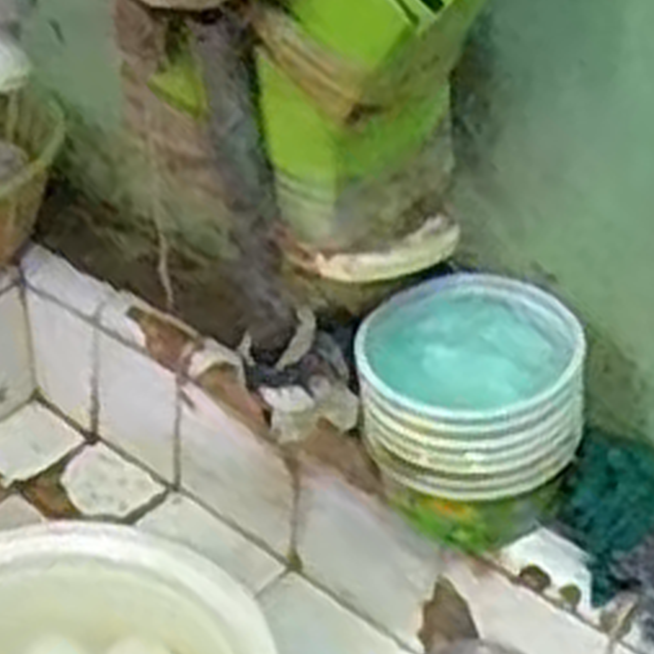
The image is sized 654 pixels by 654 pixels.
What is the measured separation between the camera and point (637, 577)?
751 mm

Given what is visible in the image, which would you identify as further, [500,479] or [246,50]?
[500,479]

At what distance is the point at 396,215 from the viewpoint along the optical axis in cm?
72.9

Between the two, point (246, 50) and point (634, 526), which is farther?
point (634, 526)

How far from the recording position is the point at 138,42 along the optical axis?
67.2 cm

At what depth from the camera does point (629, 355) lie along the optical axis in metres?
0.80

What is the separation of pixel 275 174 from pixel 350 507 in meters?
0.28

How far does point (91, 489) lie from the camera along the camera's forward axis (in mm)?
995

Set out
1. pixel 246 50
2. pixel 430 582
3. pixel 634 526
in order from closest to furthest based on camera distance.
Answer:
pixel 246 50, pixel 634 526, pixel 430 582

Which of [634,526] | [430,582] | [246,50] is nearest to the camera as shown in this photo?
[246,50]

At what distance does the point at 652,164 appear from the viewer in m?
0.71

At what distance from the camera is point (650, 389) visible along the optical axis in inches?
31.56

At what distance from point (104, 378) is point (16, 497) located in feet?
0.33

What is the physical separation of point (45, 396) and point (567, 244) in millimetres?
428

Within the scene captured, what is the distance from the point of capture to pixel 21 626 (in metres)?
0.81

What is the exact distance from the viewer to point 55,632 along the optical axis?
80.5cm

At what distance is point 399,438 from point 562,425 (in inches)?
3.23

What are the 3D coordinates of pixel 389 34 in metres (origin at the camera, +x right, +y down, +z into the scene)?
(0.024, -0.116, 0.603)

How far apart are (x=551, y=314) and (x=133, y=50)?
0.27m

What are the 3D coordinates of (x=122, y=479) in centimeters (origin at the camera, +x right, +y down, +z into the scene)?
(-13.7, 10.2, 99.0)

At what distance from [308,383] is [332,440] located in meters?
0.14

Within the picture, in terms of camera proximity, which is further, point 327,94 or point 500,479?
point 500,479

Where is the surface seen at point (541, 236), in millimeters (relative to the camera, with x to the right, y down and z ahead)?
(111, -47, 788)
